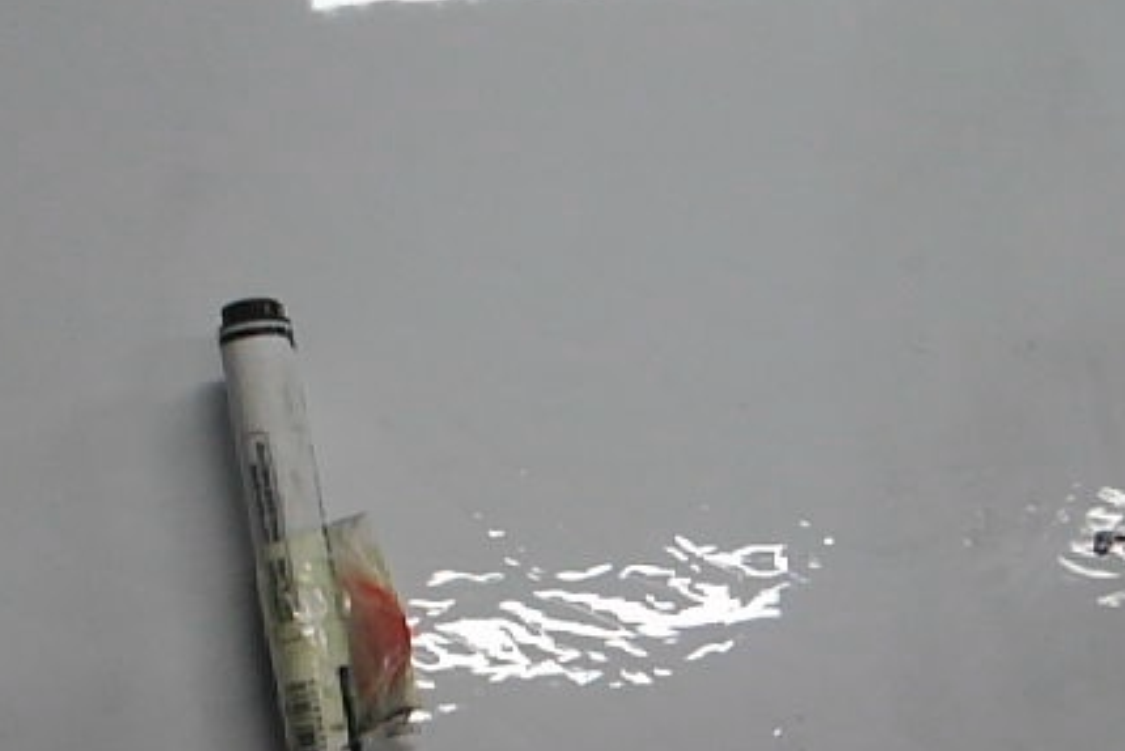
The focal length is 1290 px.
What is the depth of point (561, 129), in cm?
31.1
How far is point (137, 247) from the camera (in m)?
0.289
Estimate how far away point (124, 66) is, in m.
0.293
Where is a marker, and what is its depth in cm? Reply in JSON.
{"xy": [304, 621], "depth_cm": 26.2}
